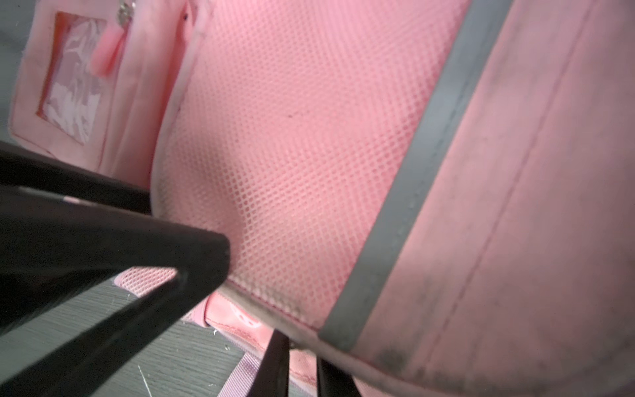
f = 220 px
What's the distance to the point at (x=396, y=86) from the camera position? 65 mm.
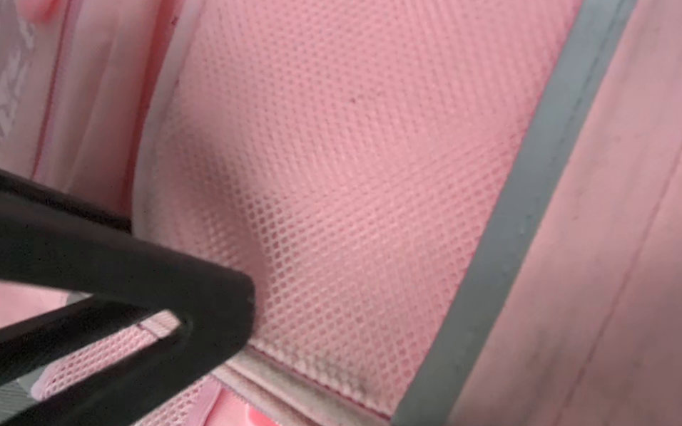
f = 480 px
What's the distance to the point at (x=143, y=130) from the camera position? 130 mm.
